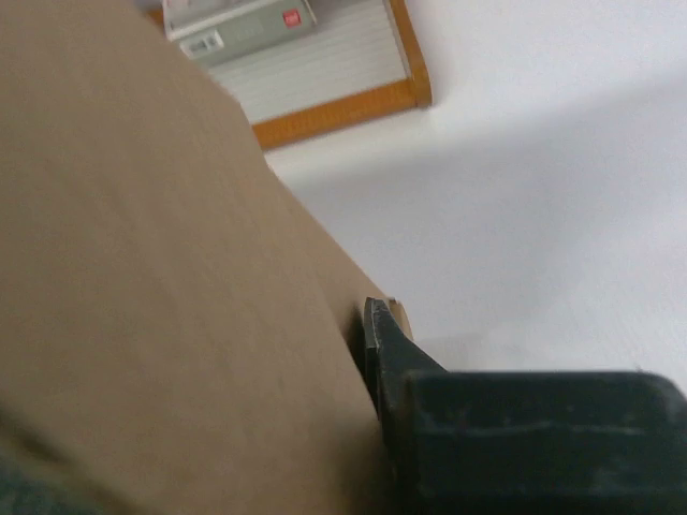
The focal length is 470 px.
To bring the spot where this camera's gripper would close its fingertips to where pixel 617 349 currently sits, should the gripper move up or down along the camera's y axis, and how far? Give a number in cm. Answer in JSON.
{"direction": "down", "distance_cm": 3.3}

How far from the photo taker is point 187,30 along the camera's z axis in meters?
0.365

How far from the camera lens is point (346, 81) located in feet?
1.216

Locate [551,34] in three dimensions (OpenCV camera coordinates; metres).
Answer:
(0.158, -0.170, 0.343)

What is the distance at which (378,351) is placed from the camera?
97 mm

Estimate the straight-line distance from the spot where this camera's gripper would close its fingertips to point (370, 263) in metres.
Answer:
0.159

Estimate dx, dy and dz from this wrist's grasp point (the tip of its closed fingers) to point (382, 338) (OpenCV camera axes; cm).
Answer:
(0.6, 0.0, -4.4)

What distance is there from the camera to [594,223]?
280 mm

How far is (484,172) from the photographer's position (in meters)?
0.312

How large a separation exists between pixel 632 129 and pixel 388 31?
0.204 m

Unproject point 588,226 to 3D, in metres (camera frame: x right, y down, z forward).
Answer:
(0.153, -0.019, 0.281)

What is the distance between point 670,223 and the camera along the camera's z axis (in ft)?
0.882

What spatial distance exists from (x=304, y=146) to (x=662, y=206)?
9.72 inches

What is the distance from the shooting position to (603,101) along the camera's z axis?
1.020 ft

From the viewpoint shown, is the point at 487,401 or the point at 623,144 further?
the point at 623,144

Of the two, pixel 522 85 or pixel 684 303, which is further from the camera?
pixel 522 85

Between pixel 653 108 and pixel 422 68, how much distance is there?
0.520 feet

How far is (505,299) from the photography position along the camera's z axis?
27.6cm

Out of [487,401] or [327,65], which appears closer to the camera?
[487,401]

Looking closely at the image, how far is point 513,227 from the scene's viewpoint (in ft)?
0.958

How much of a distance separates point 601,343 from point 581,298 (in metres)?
0.028

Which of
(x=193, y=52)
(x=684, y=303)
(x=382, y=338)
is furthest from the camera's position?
(x=193, y=52)

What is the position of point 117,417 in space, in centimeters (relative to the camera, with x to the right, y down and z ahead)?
(-1.6, 1.1, 3.3)

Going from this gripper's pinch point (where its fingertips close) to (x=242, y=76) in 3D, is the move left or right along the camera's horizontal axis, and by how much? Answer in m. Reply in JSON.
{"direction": "left", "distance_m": 0.087}

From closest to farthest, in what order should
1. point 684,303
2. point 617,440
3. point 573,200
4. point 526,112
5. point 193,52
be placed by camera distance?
point 617,440 < point 684,303 < point 573,200 < point 526,112 < point 193,52

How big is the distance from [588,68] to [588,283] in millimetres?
166

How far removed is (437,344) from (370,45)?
25.0cm
